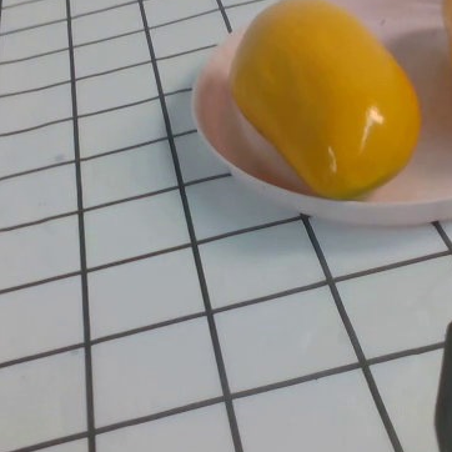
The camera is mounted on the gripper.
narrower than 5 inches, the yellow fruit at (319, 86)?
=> Yes
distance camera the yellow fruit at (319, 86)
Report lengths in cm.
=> Roughly 29.0 centimeters
